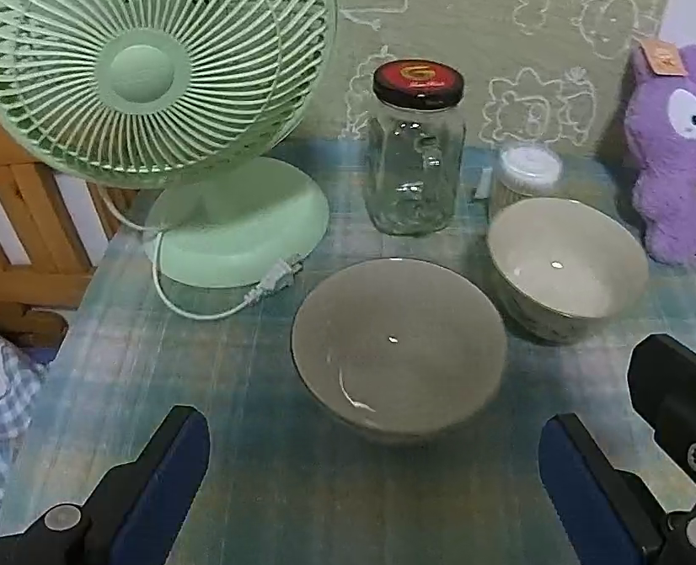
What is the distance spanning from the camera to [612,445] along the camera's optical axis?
30.7 centimetres

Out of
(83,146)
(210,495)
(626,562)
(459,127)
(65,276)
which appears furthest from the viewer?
(65,276)

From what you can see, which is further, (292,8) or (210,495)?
(210,495)

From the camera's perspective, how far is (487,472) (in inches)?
11.89

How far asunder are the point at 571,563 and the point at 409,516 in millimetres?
105

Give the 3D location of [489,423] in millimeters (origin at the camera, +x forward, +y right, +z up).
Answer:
(327, 93, -94)

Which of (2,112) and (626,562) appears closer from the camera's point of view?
(626,562)

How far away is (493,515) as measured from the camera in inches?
11.11

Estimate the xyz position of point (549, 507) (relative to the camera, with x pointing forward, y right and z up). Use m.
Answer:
(0.282, 0.123, -0.140)

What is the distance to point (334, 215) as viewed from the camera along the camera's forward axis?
1.554ft

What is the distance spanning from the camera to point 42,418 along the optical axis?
12.80 inches

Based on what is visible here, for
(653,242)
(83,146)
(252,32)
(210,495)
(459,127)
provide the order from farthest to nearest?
1. (653,242)
2. (459,127)
3. (210,495)
4. (83,146)
5. (252,32)

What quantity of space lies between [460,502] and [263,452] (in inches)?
5.00

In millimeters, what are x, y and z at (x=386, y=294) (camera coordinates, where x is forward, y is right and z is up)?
(334, 25, -8)

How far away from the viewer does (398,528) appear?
0.28m

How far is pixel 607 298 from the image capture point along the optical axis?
359mm

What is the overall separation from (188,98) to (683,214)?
0.42 m

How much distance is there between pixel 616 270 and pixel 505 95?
23.1 cm

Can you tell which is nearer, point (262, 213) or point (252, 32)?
point (252, 32)

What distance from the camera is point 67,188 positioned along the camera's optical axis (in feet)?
1.92

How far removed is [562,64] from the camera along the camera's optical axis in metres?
0.46

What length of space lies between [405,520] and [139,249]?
32.6 cm

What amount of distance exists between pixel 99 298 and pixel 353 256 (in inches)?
8.72
